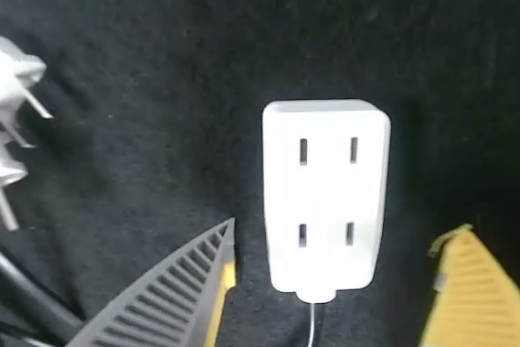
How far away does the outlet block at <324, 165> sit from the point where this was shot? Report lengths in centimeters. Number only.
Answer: 10.8
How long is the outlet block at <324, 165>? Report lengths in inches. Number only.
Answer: 2.3
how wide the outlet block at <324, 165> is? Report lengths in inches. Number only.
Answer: 1.3
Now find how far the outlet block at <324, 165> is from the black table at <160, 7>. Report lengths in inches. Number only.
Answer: 2.5
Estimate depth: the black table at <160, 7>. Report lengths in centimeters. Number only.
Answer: 11.7
